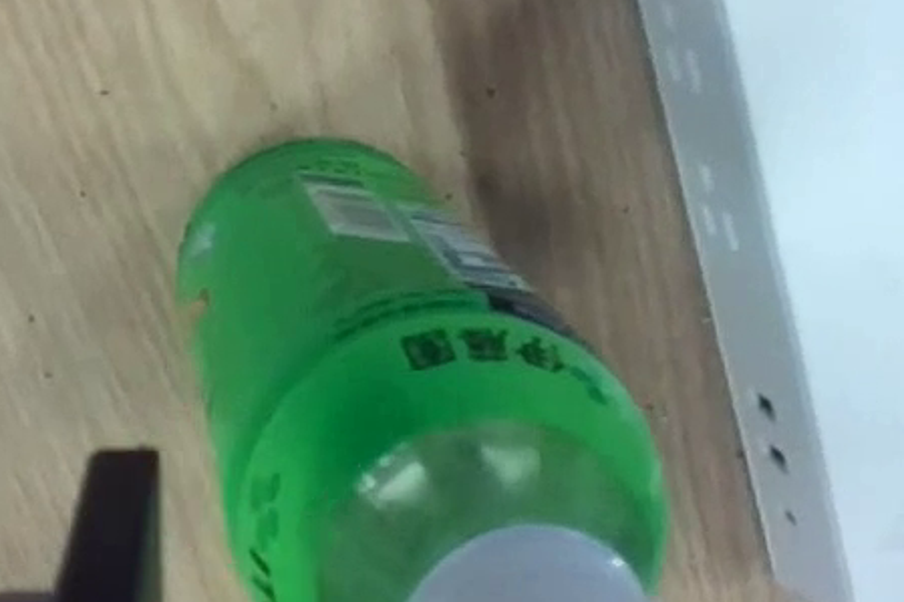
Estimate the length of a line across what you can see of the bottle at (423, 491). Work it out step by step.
Actual span ≈ 6.3 cm
Opposite edges: (230, 533), (651, 442)
Span in the image = √((651 − 230)² + (533 − 442)²) = 431 px
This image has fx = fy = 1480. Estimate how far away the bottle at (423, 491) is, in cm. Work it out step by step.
Distance = focal length × actual span / span in the image = 1480 × 6.3 / 431 = 21.6 cm
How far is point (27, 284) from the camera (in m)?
0.367
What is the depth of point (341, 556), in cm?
20.2
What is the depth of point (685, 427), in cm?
39.9
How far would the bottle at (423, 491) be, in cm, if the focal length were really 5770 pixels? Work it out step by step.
Distance = focal length × actual span / span in the image = 5770 × 6.3 / 431 = 84.3 cm
